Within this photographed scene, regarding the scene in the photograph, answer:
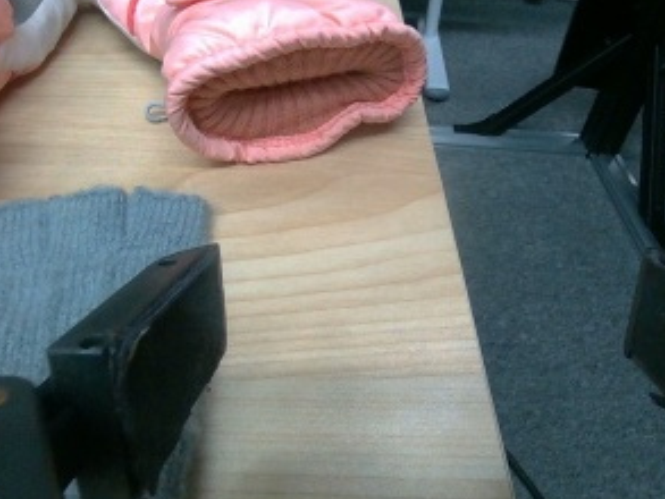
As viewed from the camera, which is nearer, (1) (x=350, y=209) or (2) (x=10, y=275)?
(2) (x=10, y=275)

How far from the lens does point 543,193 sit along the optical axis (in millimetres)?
1121

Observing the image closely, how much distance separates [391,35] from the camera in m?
0.169

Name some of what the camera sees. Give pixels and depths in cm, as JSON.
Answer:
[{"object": "grey floor", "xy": [566, 273], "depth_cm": 95.9}]

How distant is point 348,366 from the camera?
13.3 centimetres

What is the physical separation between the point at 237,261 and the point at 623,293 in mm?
982

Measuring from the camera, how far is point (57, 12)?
237 mm

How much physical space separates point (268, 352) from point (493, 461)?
0.210ft

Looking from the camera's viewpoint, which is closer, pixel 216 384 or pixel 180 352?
pixel 180 352

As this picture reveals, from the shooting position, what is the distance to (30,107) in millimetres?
213

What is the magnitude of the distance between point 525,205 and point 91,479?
1137mm

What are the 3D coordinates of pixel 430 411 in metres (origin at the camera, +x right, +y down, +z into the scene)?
(0.025, 0.042, 0.125)

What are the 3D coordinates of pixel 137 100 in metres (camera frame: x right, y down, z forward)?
(-0.083, -0.064, 0.219)

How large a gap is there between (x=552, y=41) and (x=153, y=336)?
198.7 cm

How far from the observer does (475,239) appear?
101.8 cm

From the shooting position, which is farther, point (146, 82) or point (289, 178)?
point (146, 82)

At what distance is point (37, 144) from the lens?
19.6 cm

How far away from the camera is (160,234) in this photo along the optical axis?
0.507ft
